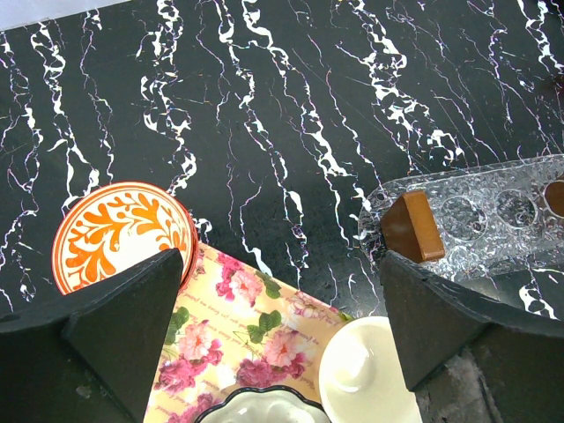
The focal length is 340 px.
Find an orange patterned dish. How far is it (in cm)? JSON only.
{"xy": [123, 233], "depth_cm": 32.5}
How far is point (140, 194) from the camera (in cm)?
30.2
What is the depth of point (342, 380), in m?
0.266
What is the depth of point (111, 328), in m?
0.089
